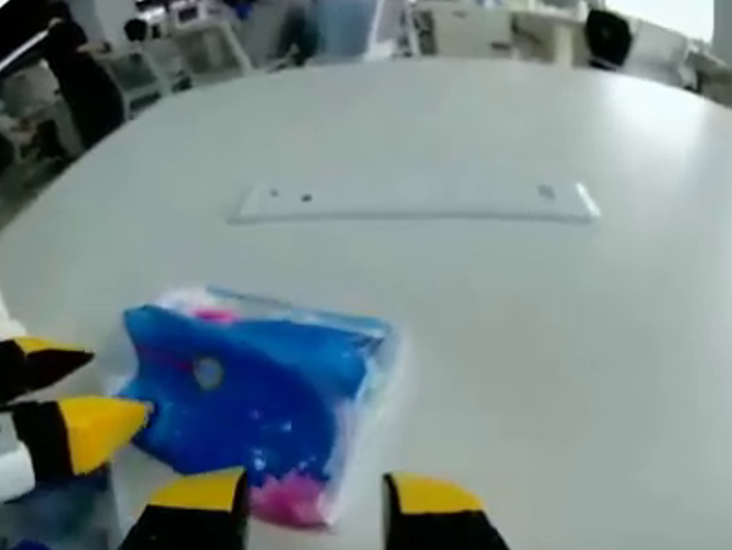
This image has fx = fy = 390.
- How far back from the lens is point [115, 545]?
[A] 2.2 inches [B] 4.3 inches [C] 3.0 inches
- B
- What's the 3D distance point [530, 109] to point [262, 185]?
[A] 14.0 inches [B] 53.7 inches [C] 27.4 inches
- A
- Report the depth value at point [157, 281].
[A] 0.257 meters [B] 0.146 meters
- A
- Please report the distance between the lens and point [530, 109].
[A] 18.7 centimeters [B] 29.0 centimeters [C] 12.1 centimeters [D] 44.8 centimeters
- D
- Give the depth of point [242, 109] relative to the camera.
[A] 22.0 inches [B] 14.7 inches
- A
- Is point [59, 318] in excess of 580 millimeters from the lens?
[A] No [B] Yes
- A
